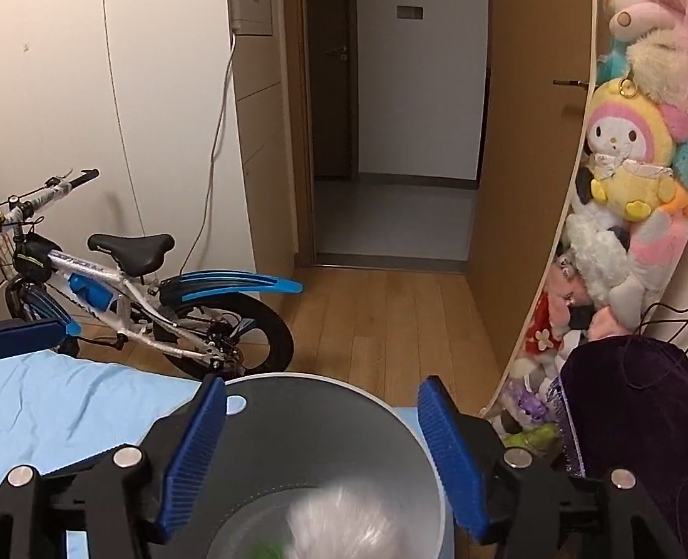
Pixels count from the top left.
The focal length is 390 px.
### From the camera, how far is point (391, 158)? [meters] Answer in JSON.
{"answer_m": 2.756}

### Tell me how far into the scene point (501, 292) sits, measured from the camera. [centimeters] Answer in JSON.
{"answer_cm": 134.8}

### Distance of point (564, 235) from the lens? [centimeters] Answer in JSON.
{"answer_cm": 61.8}

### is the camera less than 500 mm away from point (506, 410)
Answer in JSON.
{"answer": false}

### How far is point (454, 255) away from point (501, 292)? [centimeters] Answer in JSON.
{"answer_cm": 65.6}

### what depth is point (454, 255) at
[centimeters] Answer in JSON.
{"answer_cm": 198.1}

